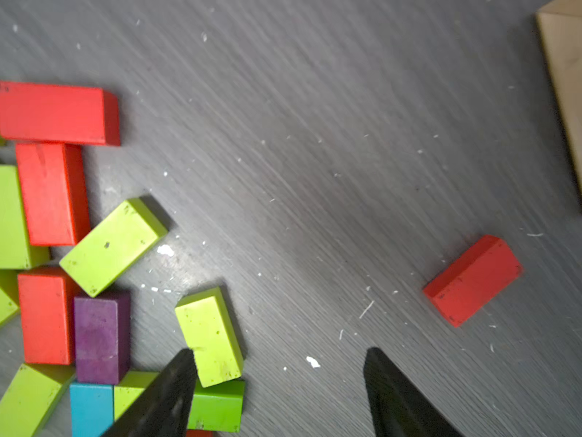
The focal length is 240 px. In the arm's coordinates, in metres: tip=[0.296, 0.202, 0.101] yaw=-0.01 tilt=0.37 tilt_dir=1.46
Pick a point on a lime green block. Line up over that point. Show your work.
Lime green block: pixel (7, 251)
Going straight down, the gripper lands at: (281, 282)
Gap right in the picture ≈ -0.174 m
Gap up in the picture ≈ 0.025 m
Picture right, in the arm's axes = (cos(yaw), sin(yaw)) = (cos(-0.01), sin(-0.01)) = (1.000, -0.010)
Picture up, in the arm's axes = (-sin(yaw), cos(yaw)) = (0.010, 1.000)
Move = gap right * picture right + gap up * picture up = -0.174 * (1.000, -0.010) + 0.025 * (0.010, 1.000) = (-0.174, 0.027) m
Goal = tip + move = (0.296, 0.202) + (-0.174, 0.027) = (0.122, 0.229) m
Distance to move = sqrt((-0.174)^2 + 0.027^2) = 0.176 m
Lined up before moving (within 0.02 m)? 0.176 >= 0.02, so no
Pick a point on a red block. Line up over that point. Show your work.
Red block: pixel (487, 267)
Going straight down, the gripper lands at: (281, 282)
Gap right in the picture ≈ 0.142 m
Gap up in the picture ≈ 0.014 m
Picture right, in the arm's axes = (cos(yaw), sin(yaw)) = (cos(-0.01), sin(-0.01)) = (1.000, -0.010)
Picture up, in the arm's axes = (-sin(yaw), cos(yaw)) = (0.010, 1.000)
Move = gap right * picture right + gap up * picture up = 0.142 * (1.000, -0.010) + 0.014 * (0.010, 1.000) = (0.142, 0.013) m
Goal = tip + move = (0.296, 0.202) + (0.142, 0.013) = (0.438, 0.215) m
Distance to move = sqrt(0.142^2 + 0.013^2) = 0.143 m
Lined up before moving (within 0.02 m)? 0.143 >= 0.02, so no
